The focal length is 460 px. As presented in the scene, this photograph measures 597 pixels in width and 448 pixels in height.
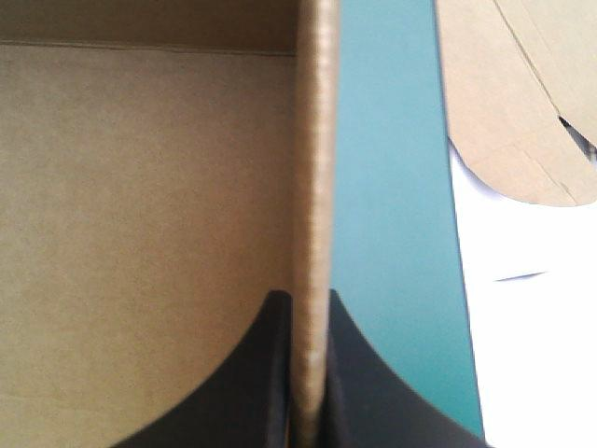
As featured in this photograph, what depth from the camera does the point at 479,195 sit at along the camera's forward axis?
0.378 metres

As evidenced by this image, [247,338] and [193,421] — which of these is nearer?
[193,421]

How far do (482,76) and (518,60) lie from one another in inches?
1.45

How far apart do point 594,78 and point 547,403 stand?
0.281 meters

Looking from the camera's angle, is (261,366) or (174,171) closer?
(261,366)

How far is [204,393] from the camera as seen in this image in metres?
0.073

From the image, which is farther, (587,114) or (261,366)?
(587,114)

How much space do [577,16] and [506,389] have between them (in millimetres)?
330

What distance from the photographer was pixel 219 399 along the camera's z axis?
0.071 meters

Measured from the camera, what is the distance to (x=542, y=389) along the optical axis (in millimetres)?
370

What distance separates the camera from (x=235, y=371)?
0.265 feet

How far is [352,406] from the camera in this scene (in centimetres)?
7.0

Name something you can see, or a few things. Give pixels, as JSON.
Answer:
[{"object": "tray floor", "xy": [141, 187]}]

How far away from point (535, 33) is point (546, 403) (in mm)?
312

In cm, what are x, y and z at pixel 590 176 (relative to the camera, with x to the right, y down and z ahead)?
(25.4, -2.2, 40.4)

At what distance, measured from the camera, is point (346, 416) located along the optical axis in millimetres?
67

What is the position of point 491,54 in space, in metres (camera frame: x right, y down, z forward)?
(0.167, -0.128, 0.402)

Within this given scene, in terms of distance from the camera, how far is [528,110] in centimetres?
40.3
